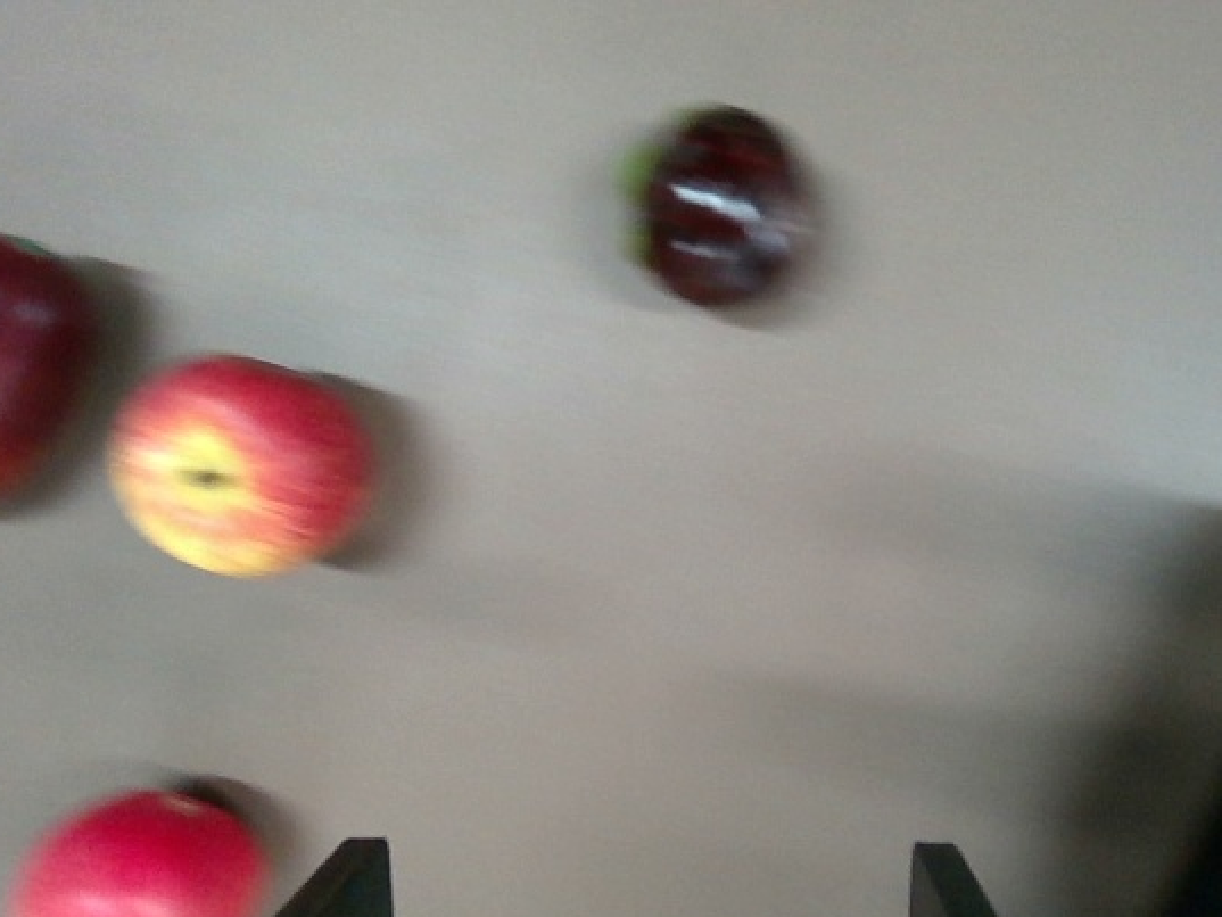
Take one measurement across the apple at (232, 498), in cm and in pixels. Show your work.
Real span ≈ 6.9 cm
Opposite edges: (214, 573), (266, 365)
Span in pixels = √((266 − 214)² + (573 − 365)²) = 214 px
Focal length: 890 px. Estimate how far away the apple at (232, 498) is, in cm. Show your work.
Depth = focal length × real span ÷ span in pixels = 890 × 6.9 ÷ 214 = 28.7 cm
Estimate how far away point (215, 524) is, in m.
0.28
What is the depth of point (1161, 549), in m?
0.32
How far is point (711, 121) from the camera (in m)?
0.26
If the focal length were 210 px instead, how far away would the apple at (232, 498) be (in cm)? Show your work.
Depth = focal length × real span ÷ span in pixels = 210 × 6.9 ÷ 214 = 6.8 cm
